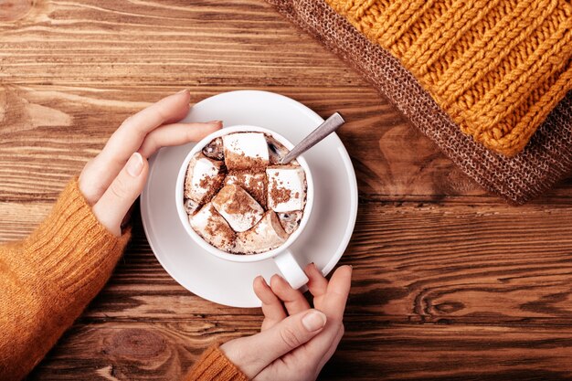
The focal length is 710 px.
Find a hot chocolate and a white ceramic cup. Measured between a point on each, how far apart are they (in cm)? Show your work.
Hot chocolate: pixel (244, 193), depth ≈ 46.6 cm
White ceramic cup: pixel (275, 253), depth ≈ 46.8 cm
Gap in the image plane ≈ 4.5 cm
Depth gap = 46.8 - 46.6 = 0.2 cm
Distance = sqrt(gap in the image plane^2 + depth gap^2) = sqrt(4.5^2 + 0.2^2) = 4.5 cm
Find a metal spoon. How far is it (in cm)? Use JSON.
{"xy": [314, 137], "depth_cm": 47.2}
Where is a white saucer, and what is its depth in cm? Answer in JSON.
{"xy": [311, 240], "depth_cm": 51.1}
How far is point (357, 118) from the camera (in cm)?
54.2
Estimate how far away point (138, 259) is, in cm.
54.3
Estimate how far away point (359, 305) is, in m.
0.547
